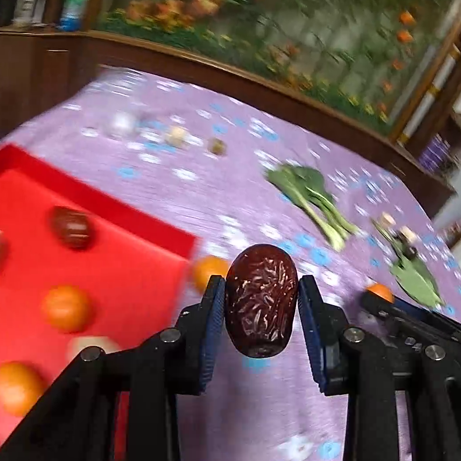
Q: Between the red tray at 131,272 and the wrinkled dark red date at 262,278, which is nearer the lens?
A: the wrinkled dark red date
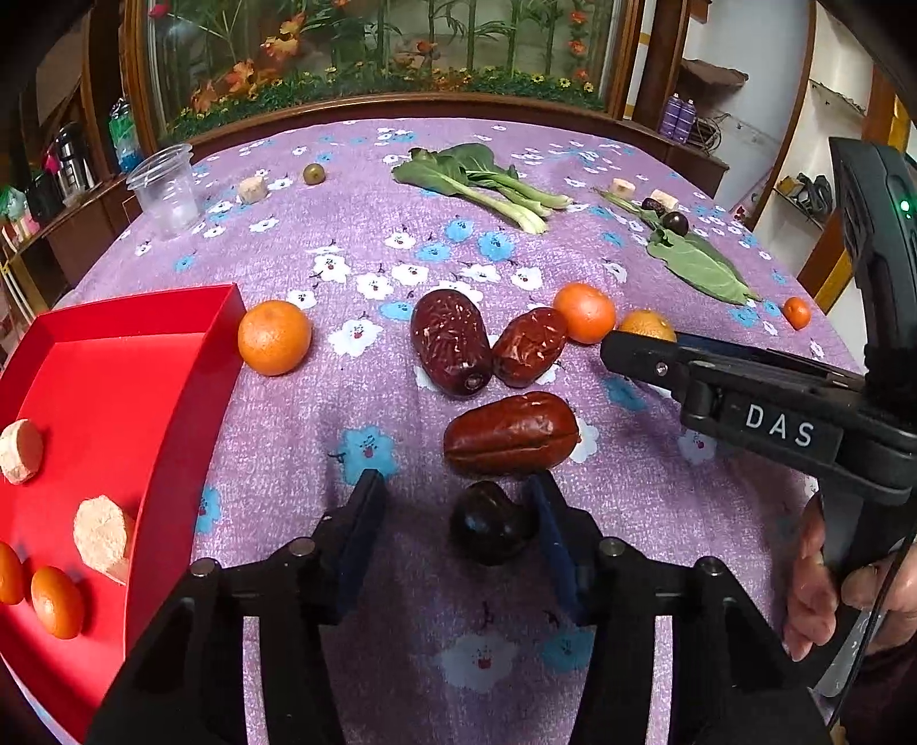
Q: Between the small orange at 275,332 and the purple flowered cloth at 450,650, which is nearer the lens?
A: the purple flowered cloth
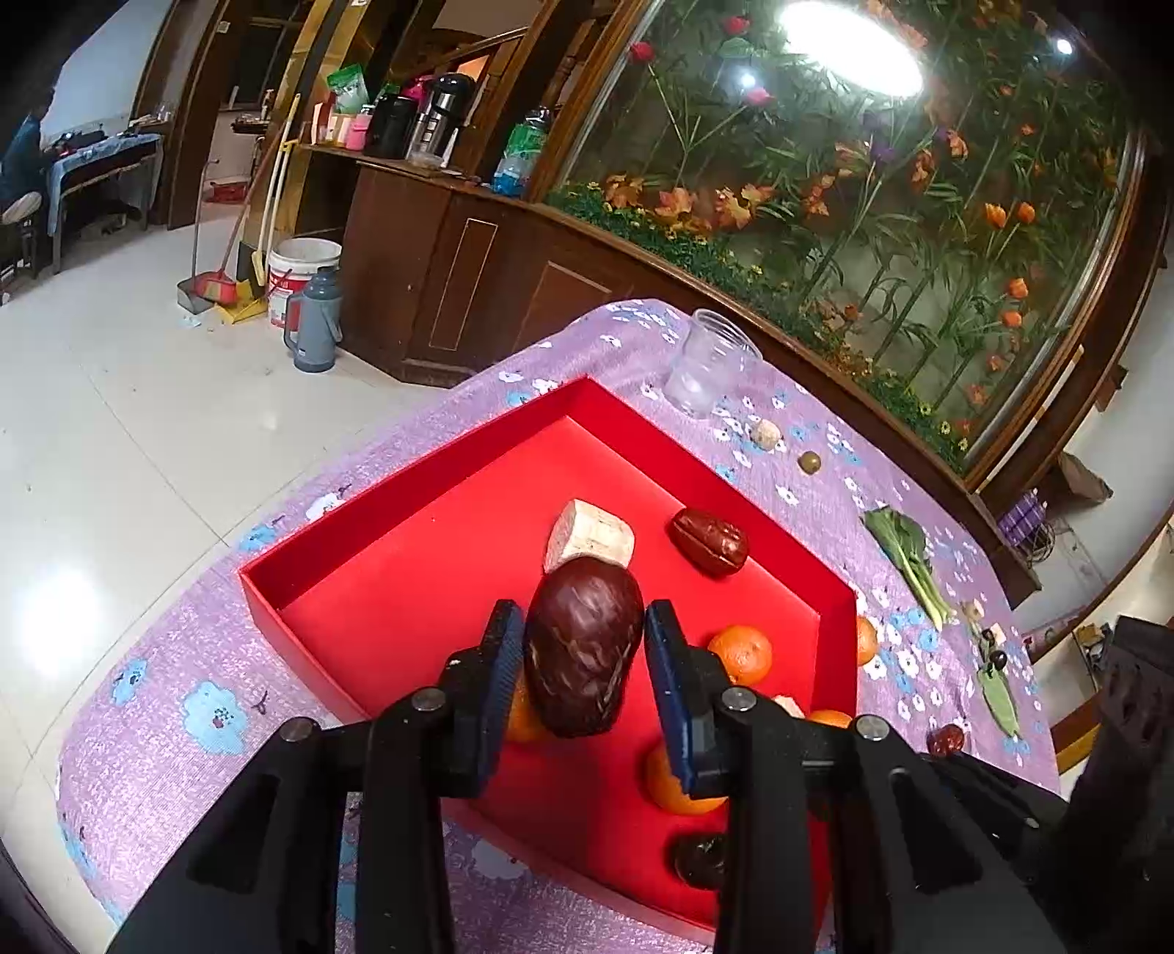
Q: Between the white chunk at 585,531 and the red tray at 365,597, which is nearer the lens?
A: the red tray
